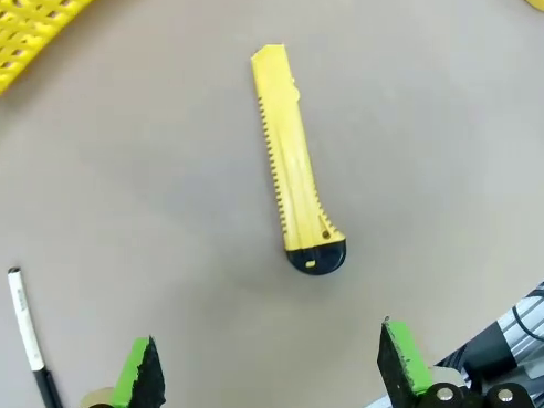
<question>Depth to the point at x=408, y=128, please.</question>
<answer>0.243 m.</answer>
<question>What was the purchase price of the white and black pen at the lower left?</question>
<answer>The photo cannot show that.</answer>
<question>Find the difference in distance from the camera, the white barrel @ x=32, y=334 versus the yellow black-tipped utility knife @ x=293, y=160.</question>
<answer>0.037 m.</answer>
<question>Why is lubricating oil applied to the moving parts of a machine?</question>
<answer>Lubricating oil reduces friction and wear between the moving parts.</answer>
<question>camera to the point at x=198, y=165 distance pls</question>
<answer>0.252 m.</answer>
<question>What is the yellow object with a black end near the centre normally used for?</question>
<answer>It is normally used for cutting materials such as paper or cardboard.</answer>
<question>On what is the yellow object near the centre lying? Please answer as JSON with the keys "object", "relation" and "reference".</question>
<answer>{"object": "yellow object near the centre", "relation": "on", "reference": "plain grey surface"}</answer>
